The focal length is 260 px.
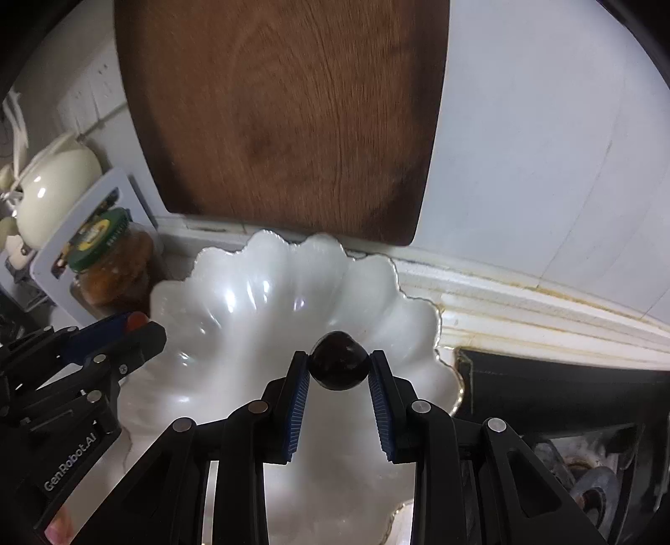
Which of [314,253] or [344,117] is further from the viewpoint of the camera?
[314,253]

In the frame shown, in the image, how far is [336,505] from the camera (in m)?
0.143

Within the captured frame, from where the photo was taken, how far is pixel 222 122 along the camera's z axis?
148 millimetres

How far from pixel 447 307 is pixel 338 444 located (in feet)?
0.593

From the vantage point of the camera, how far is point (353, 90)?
11.5 cm

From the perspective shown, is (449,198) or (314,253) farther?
(314,253)

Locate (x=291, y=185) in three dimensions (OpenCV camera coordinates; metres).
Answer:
(-0.035, -0.077, 0.181)

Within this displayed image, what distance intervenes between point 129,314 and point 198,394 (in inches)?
4.93

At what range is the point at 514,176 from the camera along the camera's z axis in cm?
15.0

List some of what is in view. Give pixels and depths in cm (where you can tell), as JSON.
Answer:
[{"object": "wooden cutting board", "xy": [285, 113], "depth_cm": 13.6}, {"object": "dark stovetop", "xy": [565, 390]}, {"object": "dark round fruit", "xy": [339, 367], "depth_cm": 11.0}, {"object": "green-lidded jar", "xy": [109, 268]}, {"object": "white scalloped bowl", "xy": [260, 302], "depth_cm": 25.8}]

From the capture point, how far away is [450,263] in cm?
24.3

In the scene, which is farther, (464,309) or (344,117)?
(464,309)

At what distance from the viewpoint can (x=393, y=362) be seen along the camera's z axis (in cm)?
21.6

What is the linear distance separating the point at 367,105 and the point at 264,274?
0.615 ft

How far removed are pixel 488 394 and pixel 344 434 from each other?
5.64 inches

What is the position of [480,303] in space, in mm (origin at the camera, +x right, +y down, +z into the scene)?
(155, 17, 252)

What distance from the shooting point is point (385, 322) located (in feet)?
0.750

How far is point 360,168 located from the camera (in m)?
0.155
